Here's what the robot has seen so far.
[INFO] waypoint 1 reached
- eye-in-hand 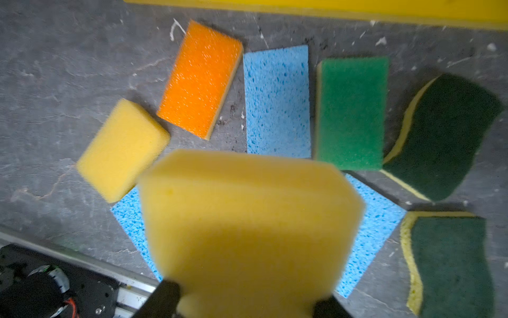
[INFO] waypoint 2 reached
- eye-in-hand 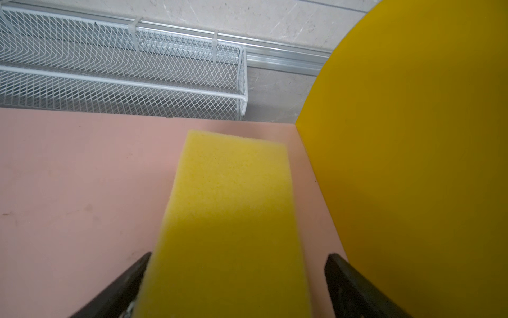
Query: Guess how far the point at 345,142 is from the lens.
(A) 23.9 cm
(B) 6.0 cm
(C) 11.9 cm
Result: C
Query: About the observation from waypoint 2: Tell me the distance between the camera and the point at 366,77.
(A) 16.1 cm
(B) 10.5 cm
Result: B
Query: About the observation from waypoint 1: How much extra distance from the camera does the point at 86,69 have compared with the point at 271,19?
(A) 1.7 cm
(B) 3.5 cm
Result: B
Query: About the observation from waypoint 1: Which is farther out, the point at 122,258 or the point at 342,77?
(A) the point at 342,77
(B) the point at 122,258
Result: B
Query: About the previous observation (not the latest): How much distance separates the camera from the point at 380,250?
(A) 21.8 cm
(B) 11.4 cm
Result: A
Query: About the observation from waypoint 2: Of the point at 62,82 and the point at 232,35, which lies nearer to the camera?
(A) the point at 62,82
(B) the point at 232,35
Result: A
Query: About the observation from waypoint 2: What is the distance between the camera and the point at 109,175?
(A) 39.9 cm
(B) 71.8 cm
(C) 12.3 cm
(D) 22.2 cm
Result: C
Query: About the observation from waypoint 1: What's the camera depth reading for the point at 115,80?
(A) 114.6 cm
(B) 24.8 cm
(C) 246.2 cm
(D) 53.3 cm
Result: B
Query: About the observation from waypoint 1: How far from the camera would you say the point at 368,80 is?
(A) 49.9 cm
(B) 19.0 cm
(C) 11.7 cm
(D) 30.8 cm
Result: B
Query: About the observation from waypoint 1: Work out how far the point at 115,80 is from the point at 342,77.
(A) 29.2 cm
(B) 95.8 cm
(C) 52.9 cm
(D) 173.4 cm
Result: A
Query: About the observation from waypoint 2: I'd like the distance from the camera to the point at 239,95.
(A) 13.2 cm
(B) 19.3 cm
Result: B
